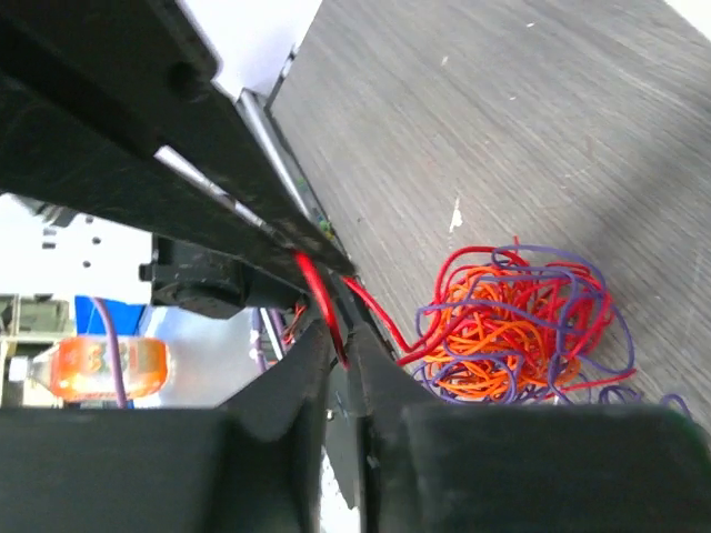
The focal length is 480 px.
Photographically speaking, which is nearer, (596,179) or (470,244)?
(596,179)

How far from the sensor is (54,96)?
0.09 m

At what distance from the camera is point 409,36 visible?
1.277 feet

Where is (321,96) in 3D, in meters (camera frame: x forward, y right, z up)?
(0.485, -0.034, 0.172)

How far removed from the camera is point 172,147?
110mm

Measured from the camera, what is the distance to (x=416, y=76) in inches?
14.84

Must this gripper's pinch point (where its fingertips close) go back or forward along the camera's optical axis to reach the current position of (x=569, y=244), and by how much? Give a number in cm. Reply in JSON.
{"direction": "forward", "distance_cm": 11.4}

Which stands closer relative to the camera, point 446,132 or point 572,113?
point 572,113

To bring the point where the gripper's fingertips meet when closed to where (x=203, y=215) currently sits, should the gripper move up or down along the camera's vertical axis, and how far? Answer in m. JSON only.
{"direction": "up", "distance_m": 0.033}

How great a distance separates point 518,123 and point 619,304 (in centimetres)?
12.6

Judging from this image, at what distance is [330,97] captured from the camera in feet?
1.55

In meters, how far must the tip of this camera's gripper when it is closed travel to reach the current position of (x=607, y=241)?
0.17

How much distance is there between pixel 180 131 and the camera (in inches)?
4.30

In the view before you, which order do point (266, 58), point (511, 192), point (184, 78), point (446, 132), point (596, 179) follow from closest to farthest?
point (184, 78)
point (596, 179)
point (511, 192)
point (446, 132)
point (266, 58)

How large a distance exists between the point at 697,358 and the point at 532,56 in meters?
0.19

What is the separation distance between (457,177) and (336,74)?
0.675 feet

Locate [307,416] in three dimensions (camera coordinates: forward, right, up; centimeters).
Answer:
(8.8, -0.9, -2.8)

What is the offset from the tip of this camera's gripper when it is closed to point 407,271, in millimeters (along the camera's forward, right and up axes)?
(211, 44, 16)

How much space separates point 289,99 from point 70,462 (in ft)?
1.80

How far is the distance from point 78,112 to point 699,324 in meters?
0.24

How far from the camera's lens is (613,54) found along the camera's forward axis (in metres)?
0.26

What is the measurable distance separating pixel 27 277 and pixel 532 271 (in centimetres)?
32.8

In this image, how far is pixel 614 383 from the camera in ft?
0.78

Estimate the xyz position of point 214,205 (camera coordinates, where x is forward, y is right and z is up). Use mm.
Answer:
(122, -36, 15)

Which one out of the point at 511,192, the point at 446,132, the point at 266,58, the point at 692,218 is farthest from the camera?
the point at 266,58

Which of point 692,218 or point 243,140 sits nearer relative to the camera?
point 243,140

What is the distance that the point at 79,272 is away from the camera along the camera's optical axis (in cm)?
33.5
